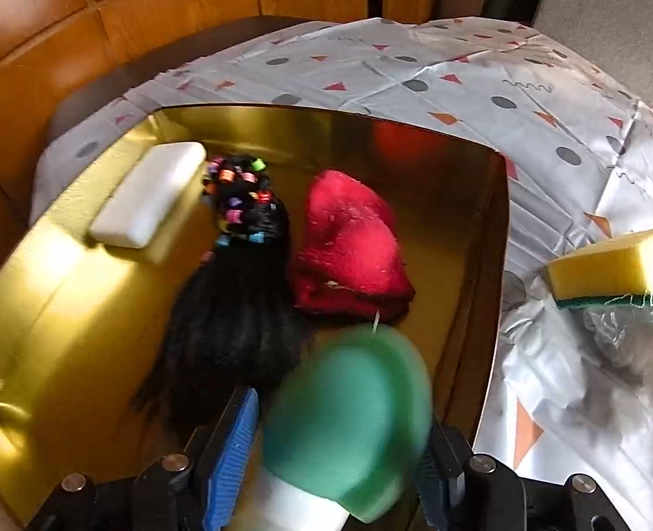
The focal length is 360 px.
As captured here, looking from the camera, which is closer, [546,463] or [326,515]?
[326,515]

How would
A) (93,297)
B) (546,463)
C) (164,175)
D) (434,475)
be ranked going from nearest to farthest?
(434,475) → (546,463) → (93,297) → (164,175)

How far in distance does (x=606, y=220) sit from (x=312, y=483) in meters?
0.284

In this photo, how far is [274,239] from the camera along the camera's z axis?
18.5 centimetres

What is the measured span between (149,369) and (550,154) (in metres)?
0.354

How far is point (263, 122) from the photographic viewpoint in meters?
0.246

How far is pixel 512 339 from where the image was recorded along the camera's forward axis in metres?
0.165

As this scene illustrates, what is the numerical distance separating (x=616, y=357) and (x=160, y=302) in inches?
10.64

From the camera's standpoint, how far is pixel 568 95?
343 millimetres

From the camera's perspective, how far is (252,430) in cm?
10.1

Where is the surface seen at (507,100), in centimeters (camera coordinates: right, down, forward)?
(20.0, -19.0, 33.1)

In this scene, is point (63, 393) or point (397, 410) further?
point (63, 393)

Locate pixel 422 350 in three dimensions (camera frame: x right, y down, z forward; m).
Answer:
(0.048, 0.042, 0.169)

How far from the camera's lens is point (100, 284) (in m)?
0.209

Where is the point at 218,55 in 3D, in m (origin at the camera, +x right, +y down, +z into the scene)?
(-0.168, -0.338, 0.477)

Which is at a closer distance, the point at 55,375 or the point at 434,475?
the point at 434,475

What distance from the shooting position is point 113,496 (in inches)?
2.37

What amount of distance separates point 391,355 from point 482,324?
0.062m

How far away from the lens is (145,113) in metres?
0.369

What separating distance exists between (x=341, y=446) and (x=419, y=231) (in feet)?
0.522

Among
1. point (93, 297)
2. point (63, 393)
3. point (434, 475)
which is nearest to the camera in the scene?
point (434, 475)

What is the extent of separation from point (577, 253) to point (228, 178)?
203 mm

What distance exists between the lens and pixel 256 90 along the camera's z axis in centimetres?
36.5
